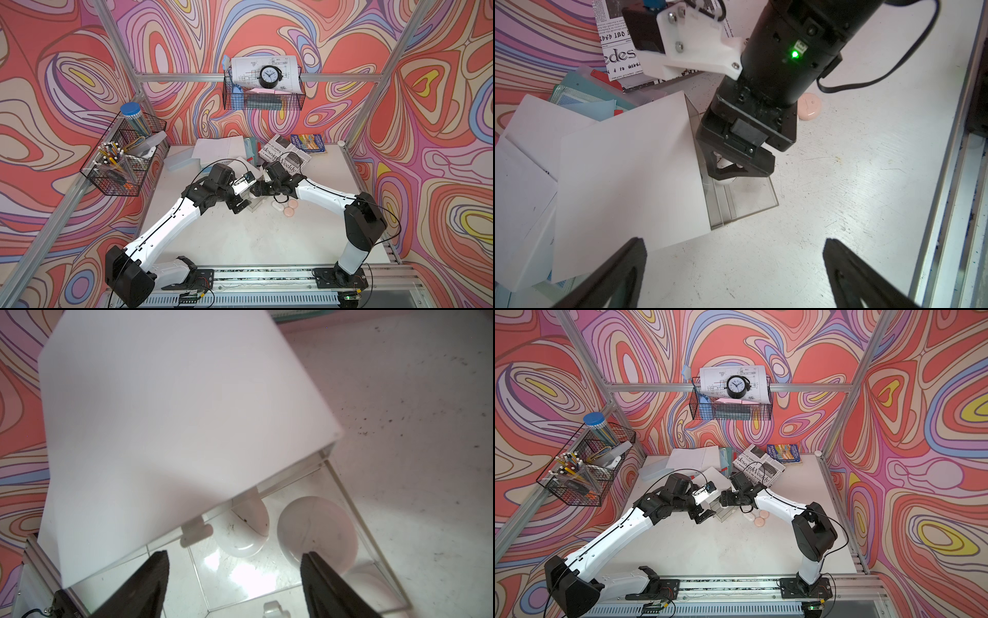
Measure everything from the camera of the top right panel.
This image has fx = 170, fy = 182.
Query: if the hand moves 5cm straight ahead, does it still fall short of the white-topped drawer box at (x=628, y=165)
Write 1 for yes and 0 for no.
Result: 1
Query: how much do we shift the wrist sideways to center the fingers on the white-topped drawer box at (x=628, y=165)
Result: Left by 12.7cm.
